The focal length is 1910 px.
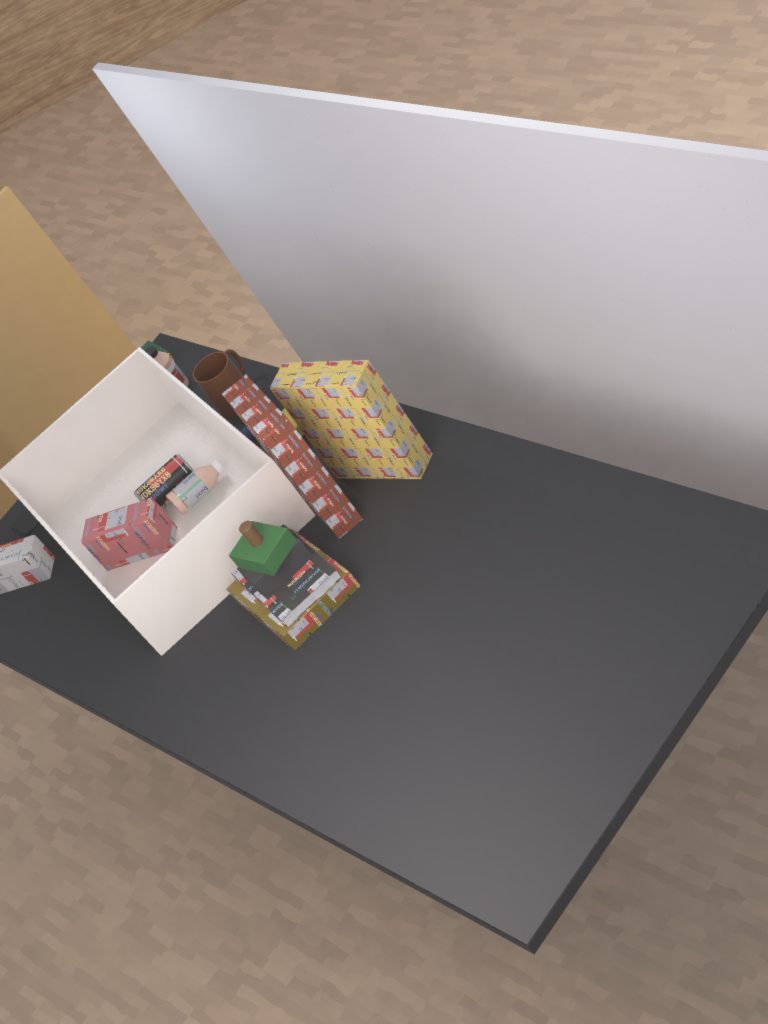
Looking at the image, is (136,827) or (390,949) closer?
(390,949)

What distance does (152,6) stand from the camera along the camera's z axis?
269.97 inches

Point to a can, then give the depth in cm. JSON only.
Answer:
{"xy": [164, 481], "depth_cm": 388.4}

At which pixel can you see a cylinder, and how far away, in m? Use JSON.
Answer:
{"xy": [251, 533], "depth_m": 3.440}

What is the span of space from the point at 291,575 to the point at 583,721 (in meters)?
0.69

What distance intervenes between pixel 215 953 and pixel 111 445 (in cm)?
112.5

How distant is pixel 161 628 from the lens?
3616 millimetres

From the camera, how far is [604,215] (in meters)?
3.26

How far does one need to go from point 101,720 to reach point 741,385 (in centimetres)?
206.4

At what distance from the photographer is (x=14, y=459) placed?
3.98 meters

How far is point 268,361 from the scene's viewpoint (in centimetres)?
543.7

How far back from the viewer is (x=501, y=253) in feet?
11.80

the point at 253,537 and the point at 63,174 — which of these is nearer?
the point at 253,537

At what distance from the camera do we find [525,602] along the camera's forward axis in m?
3.29

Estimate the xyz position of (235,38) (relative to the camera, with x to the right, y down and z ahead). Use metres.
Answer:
(-0.524, -1.672, 6.746)

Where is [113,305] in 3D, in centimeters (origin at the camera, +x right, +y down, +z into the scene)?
(-85.0, -64.9, 600.6)

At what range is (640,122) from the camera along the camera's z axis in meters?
5.34

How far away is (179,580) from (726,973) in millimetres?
1256

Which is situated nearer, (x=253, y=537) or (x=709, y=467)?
(x=253, y=537)
